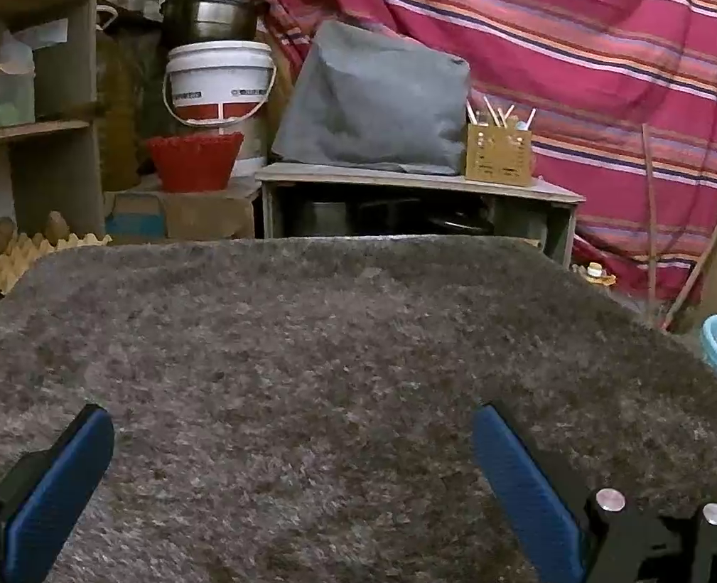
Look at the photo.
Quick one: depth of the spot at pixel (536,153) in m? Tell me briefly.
Looks like 1.288 metres.

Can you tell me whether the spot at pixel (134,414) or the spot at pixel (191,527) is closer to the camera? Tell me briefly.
The spot at pixel (191,527), it seems.

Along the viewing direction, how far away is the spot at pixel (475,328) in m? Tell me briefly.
The camera is 0.402 metres from the spot at pixel (475,328).

